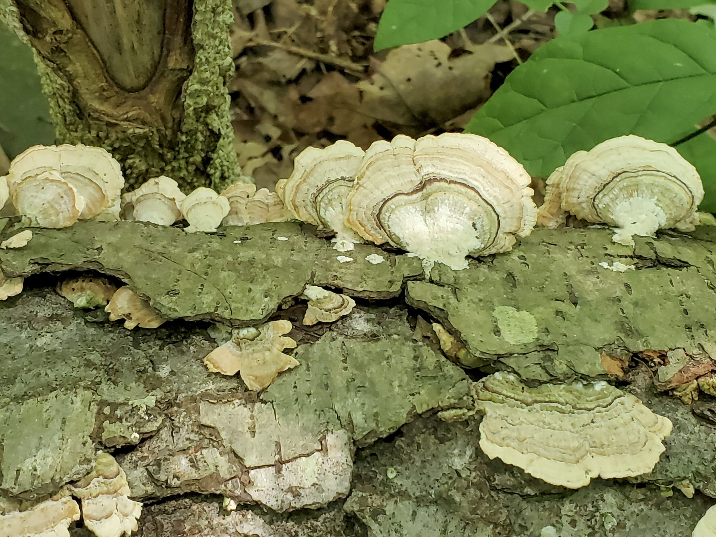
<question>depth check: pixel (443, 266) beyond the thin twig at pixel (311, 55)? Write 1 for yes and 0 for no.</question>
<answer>0</answer>
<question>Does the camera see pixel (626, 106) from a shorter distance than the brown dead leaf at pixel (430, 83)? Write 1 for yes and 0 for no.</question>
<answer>1</answer>
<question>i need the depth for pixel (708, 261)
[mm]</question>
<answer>approximately 219 mm</answer>
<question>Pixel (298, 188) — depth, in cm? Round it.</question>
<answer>approximately 21 cm</answer>
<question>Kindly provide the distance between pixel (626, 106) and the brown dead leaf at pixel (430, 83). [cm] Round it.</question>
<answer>approximately 15 cm</answer>
